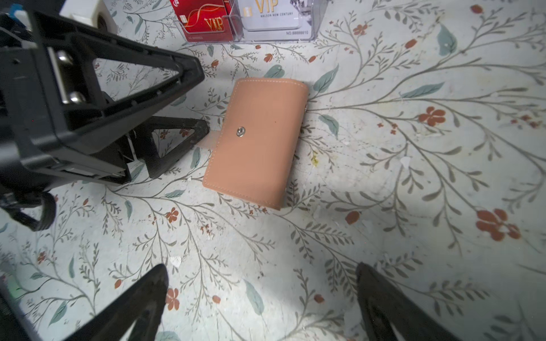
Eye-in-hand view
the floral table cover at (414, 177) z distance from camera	13.9 centimeters
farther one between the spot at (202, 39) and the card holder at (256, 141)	the spot at (202, 39)
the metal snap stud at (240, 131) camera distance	16.8 centimeters
